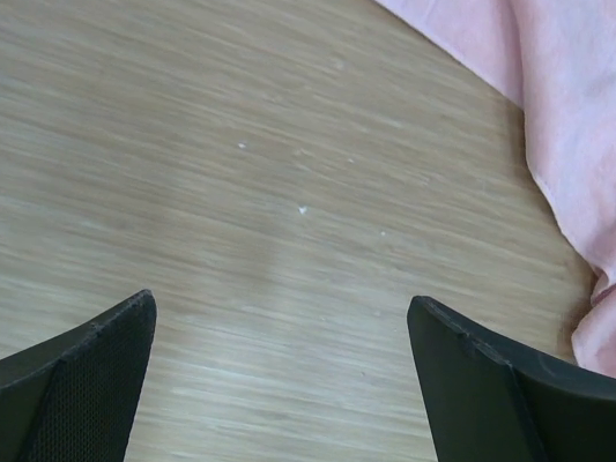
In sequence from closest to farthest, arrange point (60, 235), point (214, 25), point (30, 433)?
point (30, 433), point (60, 235), point (214, 25)

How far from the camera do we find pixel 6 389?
7.1 centimetres

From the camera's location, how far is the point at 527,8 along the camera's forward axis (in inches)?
13.87

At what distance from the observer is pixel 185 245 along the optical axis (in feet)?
1.03

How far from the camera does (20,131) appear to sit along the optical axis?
290 millimetres

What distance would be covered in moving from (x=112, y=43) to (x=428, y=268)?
0.28 metres

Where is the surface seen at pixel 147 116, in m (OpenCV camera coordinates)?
(-0.110, -0.078, 0.310)

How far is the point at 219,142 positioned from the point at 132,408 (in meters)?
0.23

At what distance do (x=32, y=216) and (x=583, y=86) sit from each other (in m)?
0.42

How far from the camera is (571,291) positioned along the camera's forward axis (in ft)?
1.29

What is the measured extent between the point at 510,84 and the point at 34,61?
35.7 cm

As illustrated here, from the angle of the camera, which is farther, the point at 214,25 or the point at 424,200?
the point at 424,200

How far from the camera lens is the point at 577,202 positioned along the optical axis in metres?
0.40

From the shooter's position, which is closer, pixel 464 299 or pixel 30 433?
pixel 30 433

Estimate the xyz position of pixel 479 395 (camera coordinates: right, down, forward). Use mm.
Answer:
(37, 36, 98)

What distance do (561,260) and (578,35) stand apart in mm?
179

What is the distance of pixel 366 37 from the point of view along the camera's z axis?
35.2 centimetres

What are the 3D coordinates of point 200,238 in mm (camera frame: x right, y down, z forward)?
(-75, 5, 317)

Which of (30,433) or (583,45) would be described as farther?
(583,45)

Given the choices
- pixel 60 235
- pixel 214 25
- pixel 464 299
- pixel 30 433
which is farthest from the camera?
pixel 464 299

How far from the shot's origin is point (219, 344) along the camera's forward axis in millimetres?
318

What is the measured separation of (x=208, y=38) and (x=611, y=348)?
424 mm

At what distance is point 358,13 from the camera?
0.35 meters
